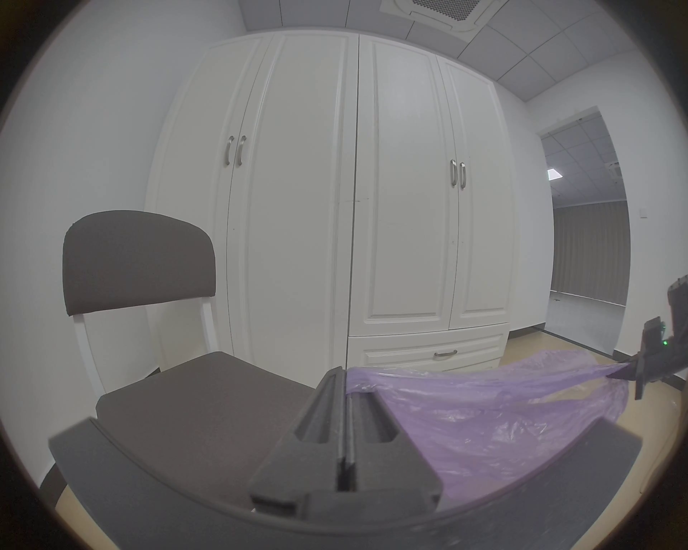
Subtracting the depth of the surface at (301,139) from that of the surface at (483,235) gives 0.12 meters.
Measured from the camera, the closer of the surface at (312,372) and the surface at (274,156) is the surface at (274,156).
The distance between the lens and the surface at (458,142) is 0.57 meters.
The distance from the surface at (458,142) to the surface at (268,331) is 1.02 meters.
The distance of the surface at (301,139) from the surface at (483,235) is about 0.76 meters.
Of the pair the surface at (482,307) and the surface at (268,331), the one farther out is the surface at (482,307).
